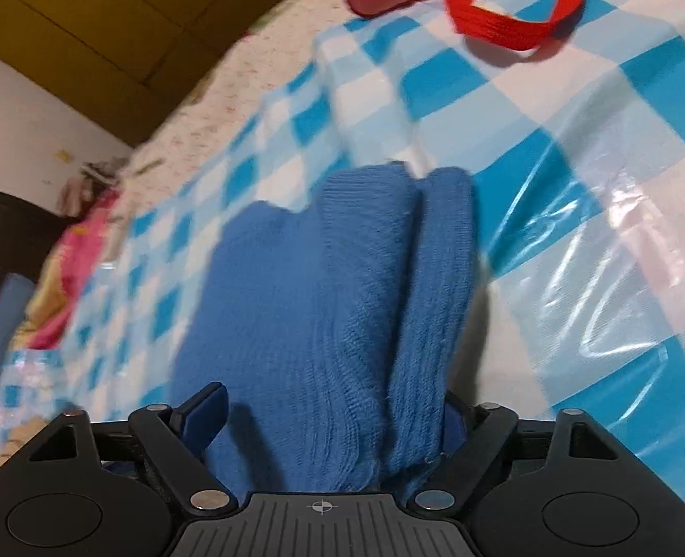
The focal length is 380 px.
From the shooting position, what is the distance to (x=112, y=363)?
0.426 m

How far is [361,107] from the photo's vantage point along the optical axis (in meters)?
0.271

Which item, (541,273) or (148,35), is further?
(148,35)

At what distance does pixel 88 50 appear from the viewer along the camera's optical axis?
1571 millimetres

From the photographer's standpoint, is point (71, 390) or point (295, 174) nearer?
point (295, 174)

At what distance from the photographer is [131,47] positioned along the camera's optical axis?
1.648 meters

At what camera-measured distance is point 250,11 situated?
167.2 cm

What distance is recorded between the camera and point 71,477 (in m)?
0.050

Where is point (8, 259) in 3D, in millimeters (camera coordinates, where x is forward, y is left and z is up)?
(1024, 1240, 85)

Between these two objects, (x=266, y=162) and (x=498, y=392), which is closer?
(x=498, y=392)

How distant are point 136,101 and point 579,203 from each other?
8.093ft

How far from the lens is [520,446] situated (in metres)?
0.081

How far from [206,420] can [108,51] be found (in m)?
2.420

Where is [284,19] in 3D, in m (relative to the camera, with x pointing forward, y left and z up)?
(0.750, 0.128, 0.613)

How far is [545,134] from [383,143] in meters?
0.111

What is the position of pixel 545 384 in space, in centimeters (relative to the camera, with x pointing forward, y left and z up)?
(11.7, -7.1, -3.6)

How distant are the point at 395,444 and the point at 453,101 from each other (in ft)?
0.610

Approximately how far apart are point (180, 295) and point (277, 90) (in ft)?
0.906

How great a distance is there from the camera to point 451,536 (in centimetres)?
4.7

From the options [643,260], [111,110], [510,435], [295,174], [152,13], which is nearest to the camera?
[510,435]

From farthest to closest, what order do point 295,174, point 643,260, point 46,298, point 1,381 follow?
point 46,298, point 1,381, point 295,174, point 643,260

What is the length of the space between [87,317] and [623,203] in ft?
2.435

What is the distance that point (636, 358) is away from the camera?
9.8 cm
